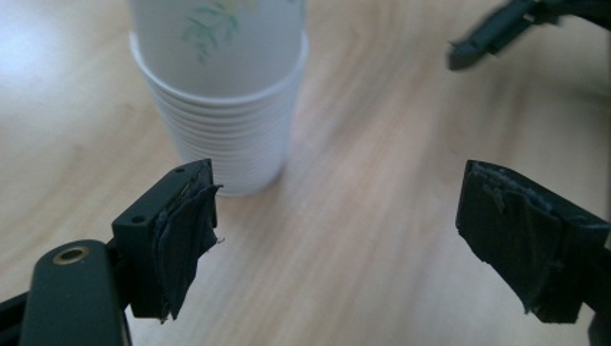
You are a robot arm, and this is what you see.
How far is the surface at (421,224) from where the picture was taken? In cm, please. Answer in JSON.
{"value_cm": 21.4}
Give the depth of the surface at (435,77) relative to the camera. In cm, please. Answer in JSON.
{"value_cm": 28.4}
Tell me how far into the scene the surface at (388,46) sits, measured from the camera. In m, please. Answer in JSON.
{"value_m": 0.293}
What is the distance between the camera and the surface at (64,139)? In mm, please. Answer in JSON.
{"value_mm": 204}
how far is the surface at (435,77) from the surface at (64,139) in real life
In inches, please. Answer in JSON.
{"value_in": 11.7}
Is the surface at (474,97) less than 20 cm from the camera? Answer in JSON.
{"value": false}
